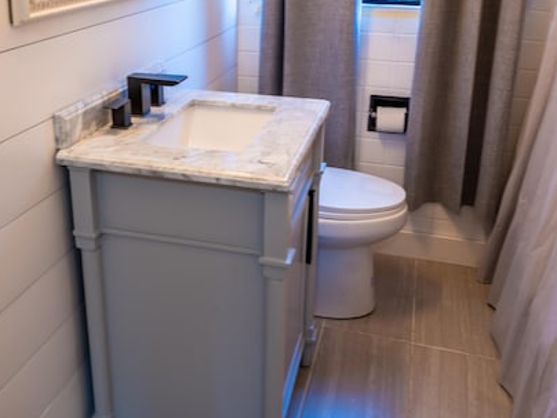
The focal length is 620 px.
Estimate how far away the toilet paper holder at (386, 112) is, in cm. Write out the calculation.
Opposite edges: (368, 114), (408, 114)
True size ≈ 17.0 cm
Size in pixels = 408 - 368 = 40 px
Distance = focal length · true size / size in pixels = 620 · 17.0 / 40 = 263.5 cm
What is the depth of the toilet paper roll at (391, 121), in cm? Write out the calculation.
Opposite edges: (375, 119), (406, 119)
True size ≈ 12.7 cm
Size in pixels = 406 - 375 = 31 px
Distance = focal length · true size / size in pixels = 620 · 12.7 / 31 = 254.0 cm
